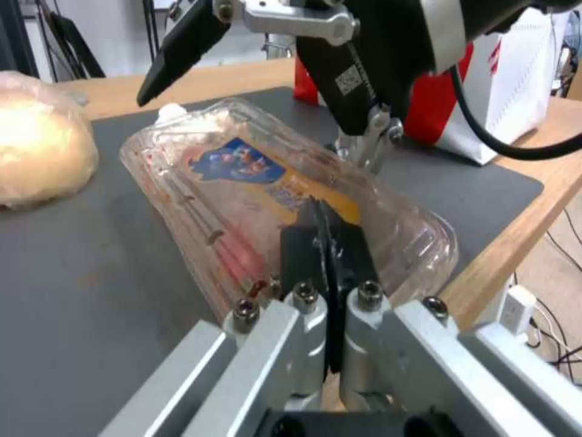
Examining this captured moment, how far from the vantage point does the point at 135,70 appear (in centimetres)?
246.2

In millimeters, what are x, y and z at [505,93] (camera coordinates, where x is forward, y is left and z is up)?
(269, -198, 87)

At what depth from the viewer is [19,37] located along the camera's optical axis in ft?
1.93

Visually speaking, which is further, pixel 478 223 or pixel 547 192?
pixel 547 192

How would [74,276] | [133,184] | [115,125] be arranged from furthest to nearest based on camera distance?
[115,125] → [133,184] → [74,276]

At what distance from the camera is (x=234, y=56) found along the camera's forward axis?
303.2 cm

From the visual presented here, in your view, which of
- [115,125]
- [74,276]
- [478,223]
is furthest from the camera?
[115,125]

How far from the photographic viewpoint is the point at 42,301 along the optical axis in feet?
0.49

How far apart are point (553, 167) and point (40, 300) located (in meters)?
0.42

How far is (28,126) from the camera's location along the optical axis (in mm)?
198

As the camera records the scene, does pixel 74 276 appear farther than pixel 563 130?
No

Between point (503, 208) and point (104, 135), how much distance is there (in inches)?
15.49

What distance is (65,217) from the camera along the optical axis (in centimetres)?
20.4

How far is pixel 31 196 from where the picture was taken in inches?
7.92

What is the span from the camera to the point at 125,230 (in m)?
0.20

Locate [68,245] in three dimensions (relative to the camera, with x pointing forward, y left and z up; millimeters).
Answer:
(182, 139, -12)

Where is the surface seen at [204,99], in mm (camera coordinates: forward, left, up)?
(443, 130, 136)

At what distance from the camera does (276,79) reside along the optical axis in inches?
22.33

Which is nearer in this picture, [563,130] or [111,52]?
[563,130]

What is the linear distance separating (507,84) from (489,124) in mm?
29

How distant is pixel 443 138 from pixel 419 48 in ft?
0.66

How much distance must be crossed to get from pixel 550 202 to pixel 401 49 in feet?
0.68

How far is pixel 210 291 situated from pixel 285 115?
0.875 ft
